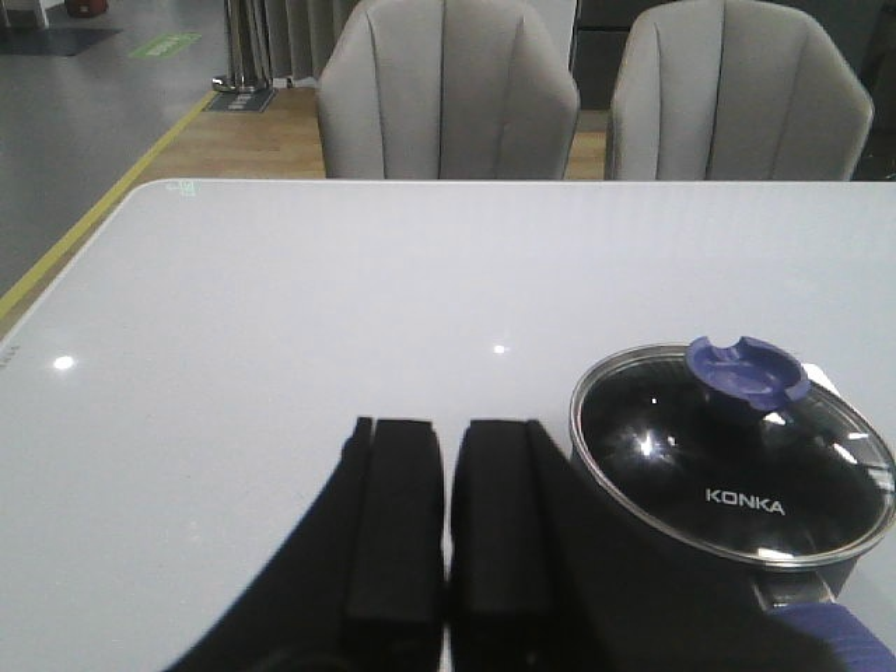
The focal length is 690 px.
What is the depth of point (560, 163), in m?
1.265
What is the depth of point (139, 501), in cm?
44.6
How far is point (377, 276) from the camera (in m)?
0.692
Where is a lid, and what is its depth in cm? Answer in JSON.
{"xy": [748, 462], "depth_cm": 34.8}
